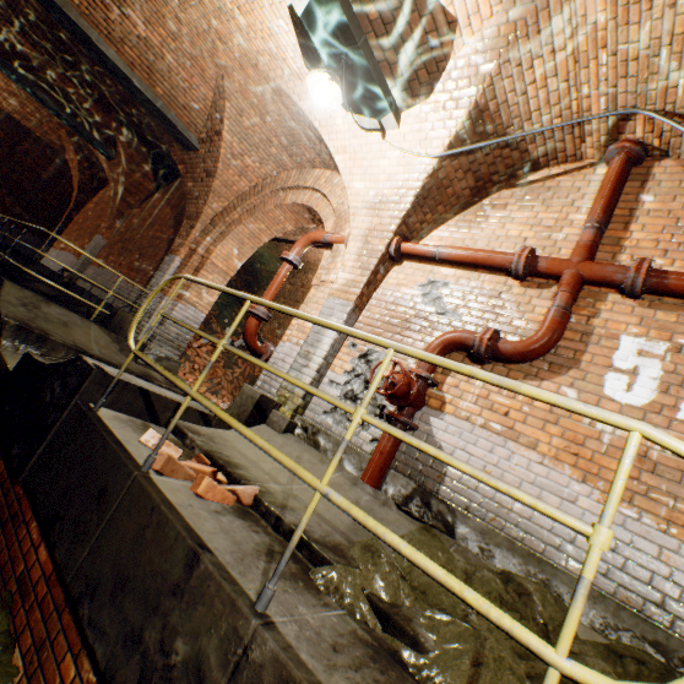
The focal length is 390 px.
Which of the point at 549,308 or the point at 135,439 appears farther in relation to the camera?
the point at 549,308

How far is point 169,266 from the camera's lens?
8218 millimetres

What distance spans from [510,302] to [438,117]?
2246 mm

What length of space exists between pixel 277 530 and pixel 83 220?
15.4 m

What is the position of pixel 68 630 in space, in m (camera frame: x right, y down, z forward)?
(-1.51, 1.59, 2.23)

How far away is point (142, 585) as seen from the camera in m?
2.01

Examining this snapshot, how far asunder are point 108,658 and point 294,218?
7167mm

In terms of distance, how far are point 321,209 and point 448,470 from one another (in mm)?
4809

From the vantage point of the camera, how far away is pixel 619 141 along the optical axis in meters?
4.03

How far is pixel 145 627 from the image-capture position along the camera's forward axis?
6.20 ft

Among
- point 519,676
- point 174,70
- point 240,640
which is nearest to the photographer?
point 240,640

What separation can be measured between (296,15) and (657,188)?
424 cm

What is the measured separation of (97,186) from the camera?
1430cm

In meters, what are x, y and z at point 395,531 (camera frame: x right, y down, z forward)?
(0.44, 1.55, 3.31)

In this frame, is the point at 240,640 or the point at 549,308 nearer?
the point at 240,640

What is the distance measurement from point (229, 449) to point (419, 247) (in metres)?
3.23

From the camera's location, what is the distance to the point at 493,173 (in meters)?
4.79

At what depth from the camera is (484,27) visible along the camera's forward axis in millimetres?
3577

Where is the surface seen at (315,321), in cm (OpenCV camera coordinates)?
(-16, -12, 230)

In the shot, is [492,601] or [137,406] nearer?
[492,601]

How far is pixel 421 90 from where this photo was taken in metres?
4.33

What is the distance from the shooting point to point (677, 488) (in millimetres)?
2897

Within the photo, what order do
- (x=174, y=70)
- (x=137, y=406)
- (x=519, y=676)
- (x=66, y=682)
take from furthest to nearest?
(x=174, y=70) → (x=137, y=406) → (x=66, y=682) → (x=519, y=676)
